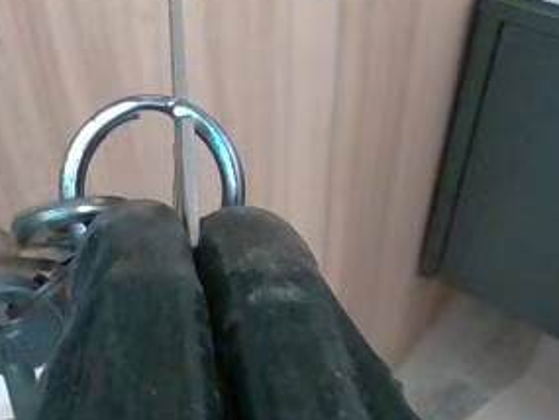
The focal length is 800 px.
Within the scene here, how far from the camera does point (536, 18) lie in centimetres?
61.9

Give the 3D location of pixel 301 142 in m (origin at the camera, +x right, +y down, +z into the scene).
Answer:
(0.014, -0.050, 0.588)

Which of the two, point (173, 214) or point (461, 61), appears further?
point (461, 61)

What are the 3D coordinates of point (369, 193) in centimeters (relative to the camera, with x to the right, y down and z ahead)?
(6.8, -1.4, 64.7)

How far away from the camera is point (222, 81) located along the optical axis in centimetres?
59.5

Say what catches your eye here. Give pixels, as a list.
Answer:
- metal key ring (150,142)

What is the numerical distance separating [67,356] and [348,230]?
0.58 metres

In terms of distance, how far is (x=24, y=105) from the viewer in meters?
0.81

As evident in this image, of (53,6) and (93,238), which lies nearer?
(93,238)

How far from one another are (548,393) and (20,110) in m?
0.73

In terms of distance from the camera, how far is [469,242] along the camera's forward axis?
0.81 meters

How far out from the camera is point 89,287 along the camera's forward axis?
0.07 metres

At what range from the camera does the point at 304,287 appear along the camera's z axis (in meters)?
0.07

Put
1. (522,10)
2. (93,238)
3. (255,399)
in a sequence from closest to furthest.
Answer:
1. (255,399)
2. (93,238)
3. (522,10)

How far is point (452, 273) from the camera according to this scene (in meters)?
0.85

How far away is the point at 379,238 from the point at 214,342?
0.65m

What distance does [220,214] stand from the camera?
0.09 metres

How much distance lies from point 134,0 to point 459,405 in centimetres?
68.5
